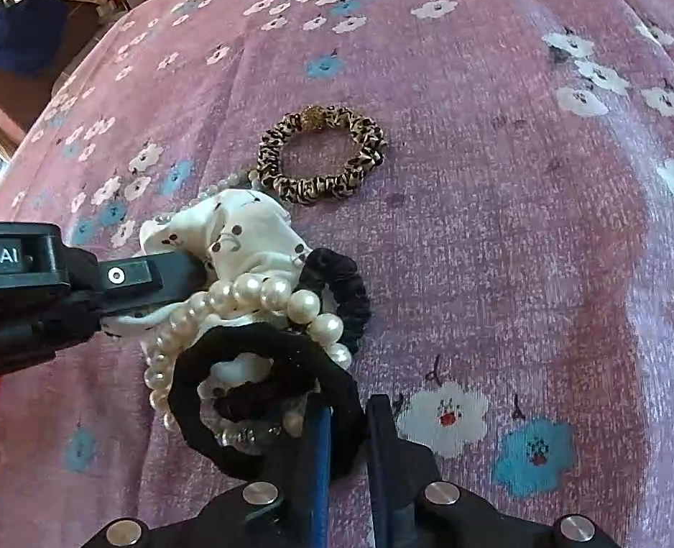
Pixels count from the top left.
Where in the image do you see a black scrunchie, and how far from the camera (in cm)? (x=263, y=364), 12.4 cm
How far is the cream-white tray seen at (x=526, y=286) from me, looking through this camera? not in frame
